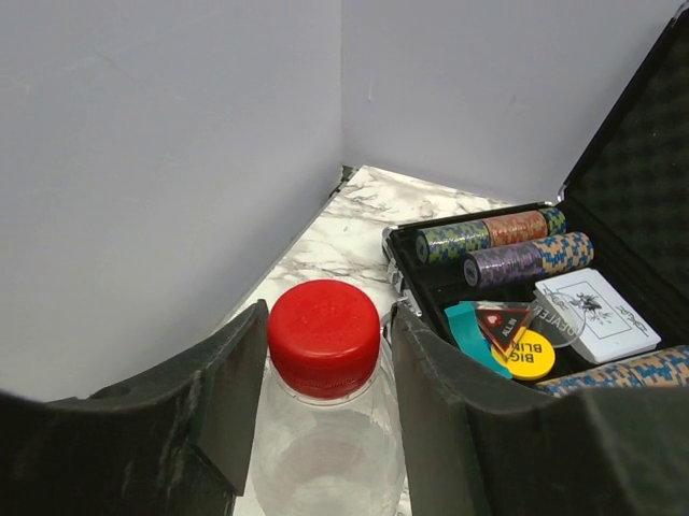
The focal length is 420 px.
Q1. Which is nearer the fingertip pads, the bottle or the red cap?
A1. red cap

